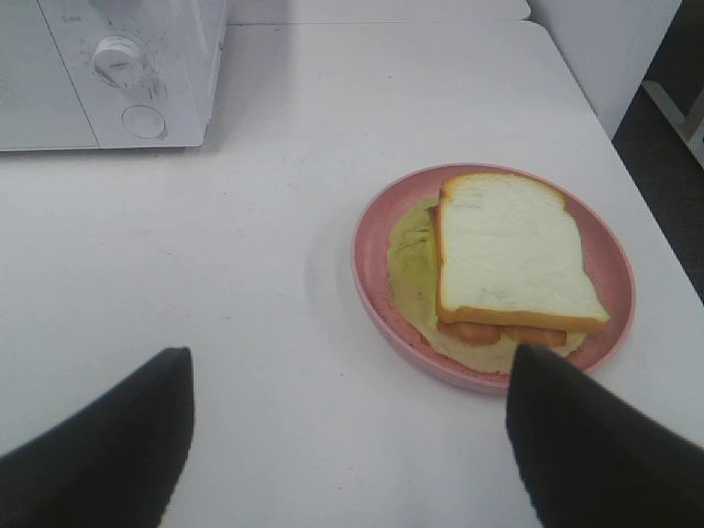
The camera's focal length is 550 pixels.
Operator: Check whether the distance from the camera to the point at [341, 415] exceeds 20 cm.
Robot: Yes.
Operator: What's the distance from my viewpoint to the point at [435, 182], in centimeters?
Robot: Roughly 47.1 cm from the viewpoint.
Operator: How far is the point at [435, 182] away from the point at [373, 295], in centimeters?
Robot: I get 11.9 cm.
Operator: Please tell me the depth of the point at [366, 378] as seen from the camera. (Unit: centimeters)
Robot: About 38.2 cm from the camera.
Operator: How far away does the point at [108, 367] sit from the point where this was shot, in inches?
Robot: Approximately 15.2 in.
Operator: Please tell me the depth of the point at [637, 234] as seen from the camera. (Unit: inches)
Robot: Its depth is about 18.7 in.
